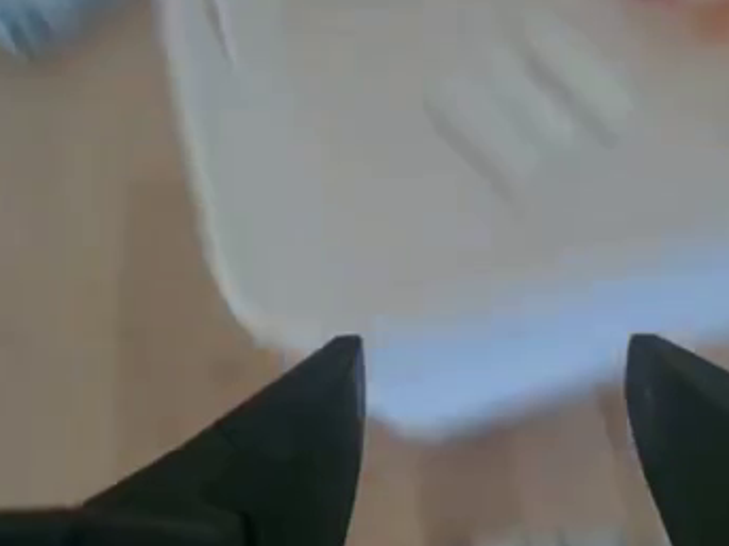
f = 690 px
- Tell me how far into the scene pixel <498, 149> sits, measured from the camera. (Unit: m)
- 0.382 m
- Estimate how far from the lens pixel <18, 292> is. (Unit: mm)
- 382 mm
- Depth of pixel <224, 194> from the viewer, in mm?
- 383 mm
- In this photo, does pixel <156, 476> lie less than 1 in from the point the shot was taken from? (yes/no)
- no
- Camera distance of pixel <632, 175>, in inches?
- 14.4 in
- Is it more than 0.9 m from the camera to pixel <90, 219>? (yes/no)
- no
